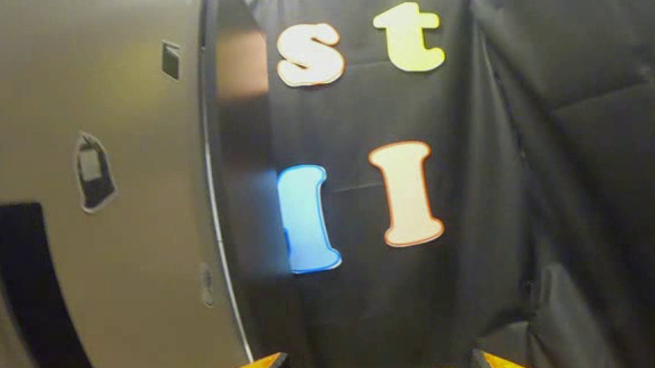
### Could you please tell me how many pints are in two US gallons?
16 pints

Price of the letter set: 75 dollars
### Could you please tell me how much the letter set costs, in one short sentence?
The letter set costs 75 dollars.

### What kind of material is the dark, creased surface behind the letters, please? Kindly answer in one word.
Fabric

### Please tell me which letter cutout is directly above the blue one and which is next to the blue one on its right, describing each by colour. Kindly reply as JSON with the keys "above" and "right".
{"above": "cream letter s", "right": "cream letter shaped like an l"}

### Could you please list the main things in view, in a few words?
Letter cutouts, black fabric, a greyish-brown panel, yellow gripper tips

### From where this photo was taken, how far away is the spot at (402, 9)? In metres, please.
approximately 1.081 m

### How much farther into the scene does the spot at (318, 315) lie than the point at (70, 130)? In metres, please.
approximately 0.737 m

